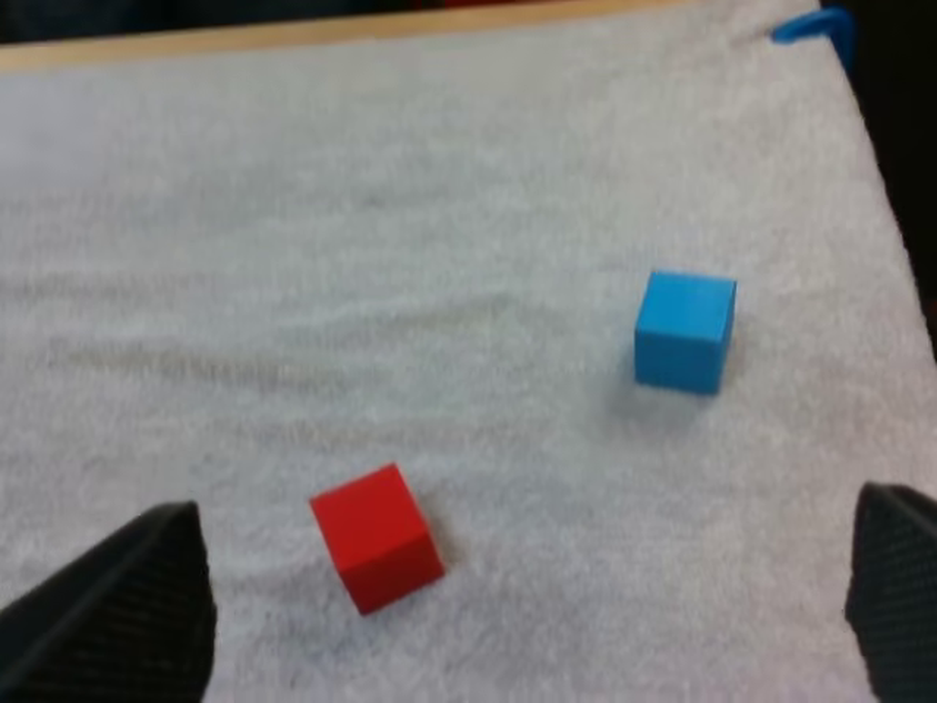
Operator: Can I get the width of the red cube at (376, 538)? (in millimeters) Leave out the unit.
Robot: 39
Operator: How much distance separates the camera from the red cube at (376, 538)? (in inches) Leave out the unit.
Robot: 13.8
